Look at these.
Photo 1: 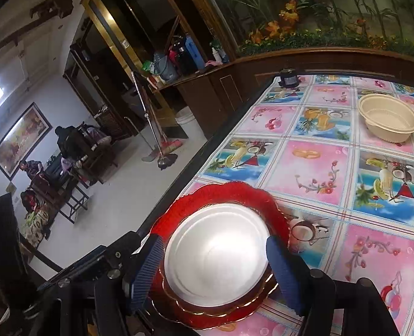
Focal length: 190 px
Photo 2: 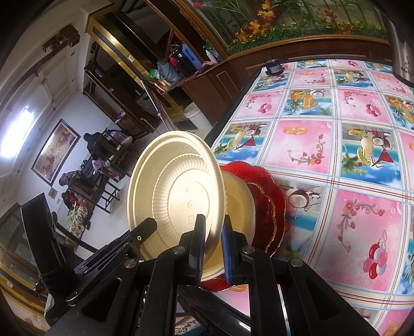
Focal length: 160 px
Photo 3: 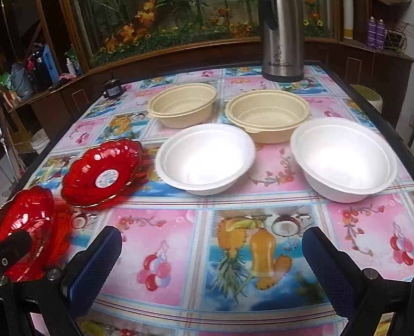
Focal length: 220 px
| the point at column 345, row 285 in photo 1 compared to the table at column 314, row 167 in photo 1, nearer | The point at column 345, row 285 in photo 1 |
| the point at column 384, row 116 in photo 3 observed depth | 117 cm |
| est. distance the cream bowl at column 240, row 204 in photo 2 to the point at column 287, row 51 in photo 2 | 134 cm |
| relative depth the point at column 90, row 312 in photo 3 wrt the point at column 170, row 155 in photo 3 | -13 cm |
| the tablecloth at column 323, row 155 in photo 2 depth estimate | 22 cm |
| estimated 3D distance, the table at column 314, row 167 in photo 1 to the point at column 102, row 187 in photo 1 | 297 cm |
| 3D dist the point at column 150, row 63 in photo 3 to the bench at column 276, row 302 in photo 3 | 145 cm |
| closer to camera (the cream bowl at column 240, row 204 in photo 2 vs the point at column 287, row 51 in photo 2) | The cream bowl at column 240, row 204 in photo 2 |
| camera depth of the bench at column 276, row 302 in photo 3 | 17 cm |
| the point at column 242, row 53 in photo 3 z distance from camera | 121 cm |
